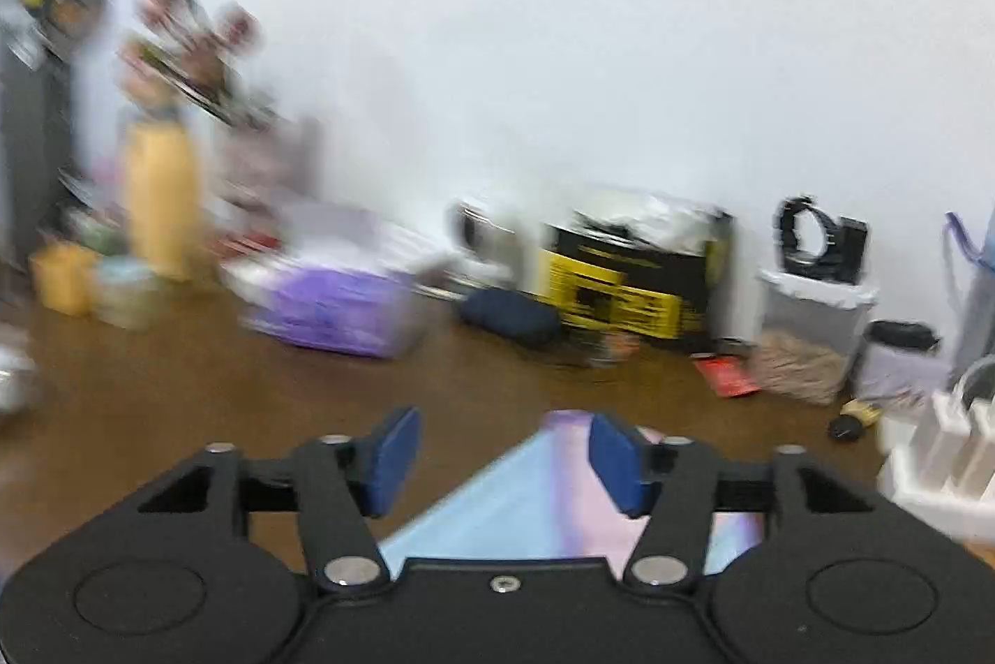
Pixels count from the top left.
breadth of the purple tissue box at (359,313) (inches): 3.3
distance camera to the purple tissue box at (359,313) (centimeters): 50.7
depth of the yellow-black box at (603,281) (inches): 21.1
